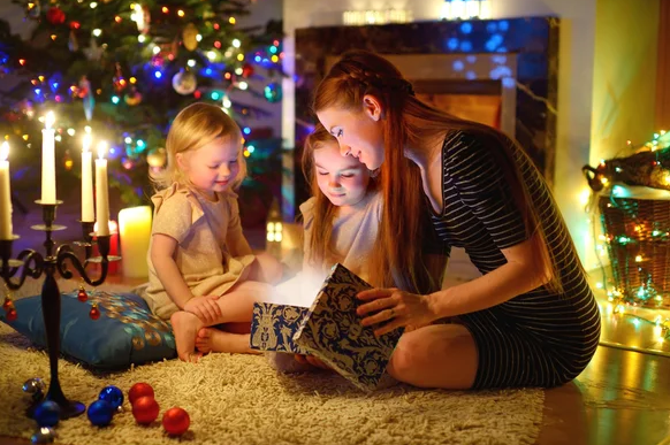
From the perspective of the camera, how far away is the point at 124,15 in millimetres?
3480

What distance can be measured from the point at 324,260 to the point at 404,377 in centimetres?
41

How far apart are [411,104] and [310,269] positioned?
563 millimetres

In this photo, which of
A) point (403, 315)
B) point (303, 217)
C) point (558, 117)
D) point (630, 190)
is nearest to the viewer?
point (403, 315)

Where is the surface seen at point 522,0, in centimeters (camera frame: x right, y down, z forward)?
(81, -97, 352)

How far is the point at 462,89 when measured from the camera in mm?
3672

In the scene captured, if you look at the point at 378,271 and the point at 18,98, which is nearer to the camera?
the point at 378,271

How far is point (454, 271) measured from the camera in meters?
3.63

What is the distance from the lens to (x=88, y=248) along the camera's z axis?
168 cm

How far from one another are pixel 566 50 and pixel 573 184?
0.58 metres

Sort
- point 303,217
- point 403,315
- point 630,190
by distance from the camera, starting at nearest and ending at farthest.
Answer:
point 403,315, point 303,217, point 630,190

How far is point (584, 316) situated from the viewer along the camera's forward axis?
1.83 m

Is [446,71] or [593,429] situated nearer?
[593,429]

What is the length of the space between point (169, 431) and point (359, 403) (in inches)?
16.6

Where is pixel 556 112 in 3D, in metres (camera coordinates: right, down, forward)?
(0.96, -0.48, 3.51)

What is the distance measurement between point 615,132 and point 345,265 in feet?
7.00

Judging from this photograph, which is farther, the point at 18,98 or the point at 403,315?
the point at 18,98

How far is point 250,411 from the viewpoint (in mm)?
1691

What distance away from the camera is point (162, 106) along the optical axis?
12.0 feet

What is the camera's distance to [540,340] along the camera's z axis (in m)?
1.85

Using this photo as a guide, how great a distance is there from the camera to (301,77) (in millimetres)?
3923

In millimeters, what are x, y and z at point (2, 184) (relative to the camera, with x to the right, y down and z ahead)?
(-610, -70, 1489)

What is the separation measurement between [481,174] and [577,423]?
559 mm
